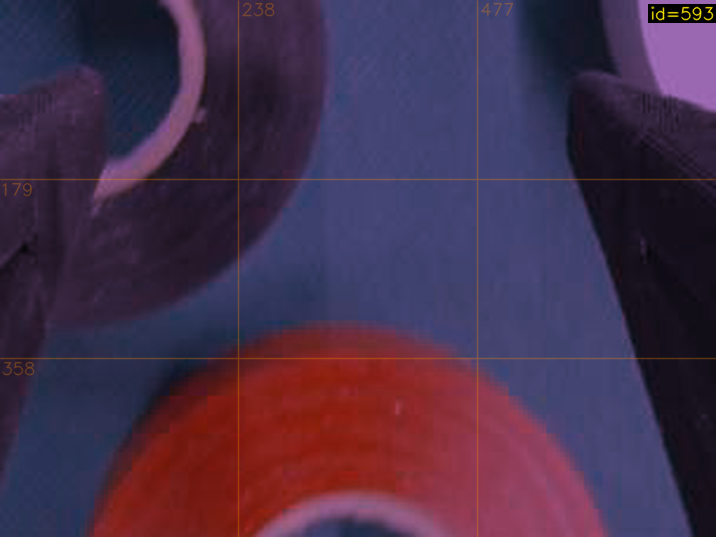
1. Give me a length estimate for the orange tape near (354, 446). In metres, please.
Estimated 0.058 metres.
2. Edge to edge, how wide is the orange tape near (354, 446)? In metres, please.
I'd estimate 0.027 metres.
